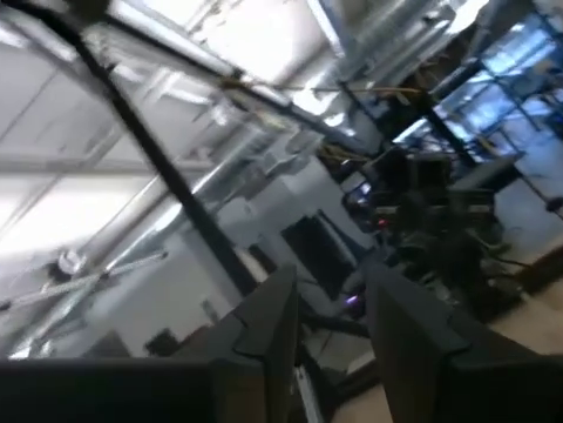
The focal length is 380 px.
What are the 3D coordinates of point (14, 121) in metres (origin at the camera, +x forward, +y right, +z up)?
(2.852, -1.946, 0.657)

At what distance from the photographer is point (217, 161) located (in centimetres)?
520.2

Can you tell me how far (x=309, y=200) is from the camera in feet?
18.028

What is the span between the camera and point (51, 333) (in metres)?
5.044

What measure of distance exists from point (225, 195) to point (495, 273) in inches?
201.67

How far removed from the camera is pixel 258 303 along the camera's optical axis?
3.04 inches

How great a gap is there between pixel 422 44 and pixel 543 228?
9.068 feet

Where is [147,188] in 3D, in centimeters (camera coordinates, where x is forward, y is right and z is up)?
(483.3, -167.0, 28.6)

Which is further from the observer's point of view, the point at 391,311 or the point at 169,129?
the point at 169,129

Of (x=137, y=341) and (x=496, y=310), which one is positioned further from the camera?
(x=137, y=341)

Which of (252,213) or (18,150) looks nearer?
(18,150)

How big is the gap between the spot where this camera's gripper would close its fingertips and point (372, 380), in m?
0.710

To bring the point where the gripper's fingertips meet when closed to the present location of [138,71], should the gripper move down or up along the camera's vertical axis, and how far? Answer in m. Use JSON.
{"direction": "up", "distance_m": 1.061}

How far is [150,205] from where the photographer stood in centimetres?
506.0

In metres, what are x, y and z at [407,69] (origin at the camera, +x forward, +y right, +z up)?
(4.816, 1.625, 1.817)

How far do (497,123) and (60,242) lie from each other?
5524 millimetres

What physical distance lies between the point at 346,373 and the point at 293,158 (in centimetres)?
488.8

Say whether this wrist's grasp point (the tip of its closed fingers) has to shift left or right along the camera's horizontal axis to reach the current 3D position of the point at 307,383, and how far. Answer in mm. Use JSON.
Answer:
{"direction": "right", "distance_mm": 37}

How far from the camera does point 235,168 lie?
18.452 feet

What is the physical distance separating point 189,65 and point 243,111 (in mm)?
2701

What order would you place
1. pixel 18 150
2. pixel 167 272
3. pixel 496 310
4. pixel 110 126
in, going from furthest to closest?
pixel 167 272 > pixel 110 126 > pixel 18 150 > pixel 496 310

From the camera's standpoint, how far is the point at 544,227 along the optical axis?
129.01 inches

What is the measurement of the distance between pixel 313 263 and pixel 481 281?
15.669 feet

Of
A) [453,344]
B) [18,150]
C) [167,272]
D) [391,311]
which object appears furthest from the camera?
[167,272]

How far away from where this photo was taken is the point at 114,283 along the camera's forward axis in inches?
204.16

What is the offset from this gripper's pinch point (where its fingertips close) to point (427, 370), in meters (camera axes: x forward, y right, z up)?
(-0.040, 0.011, -0.010)

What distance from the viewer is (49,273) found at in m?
4.775
